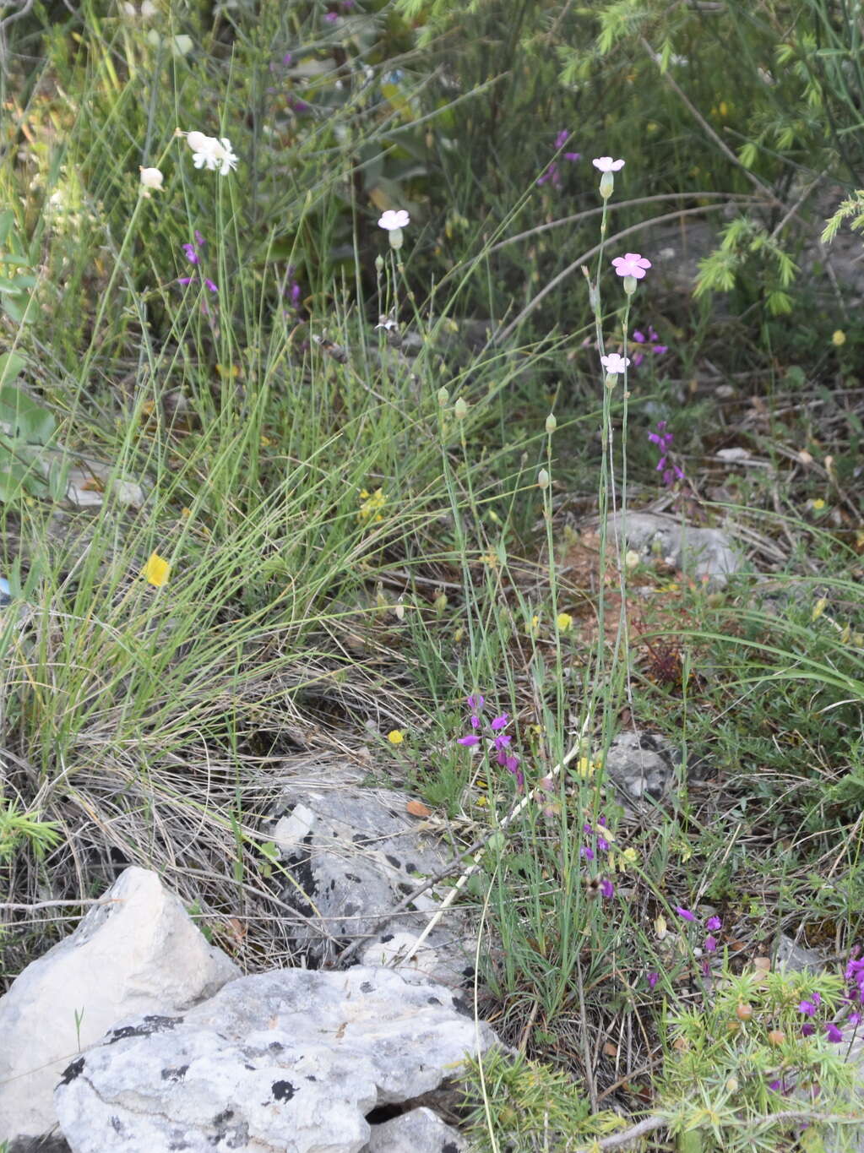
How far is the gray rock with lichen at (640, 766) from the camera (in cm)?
242.6
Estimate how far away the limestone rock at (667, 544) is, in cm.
297.5
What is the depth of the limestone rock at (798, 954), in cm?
212.1
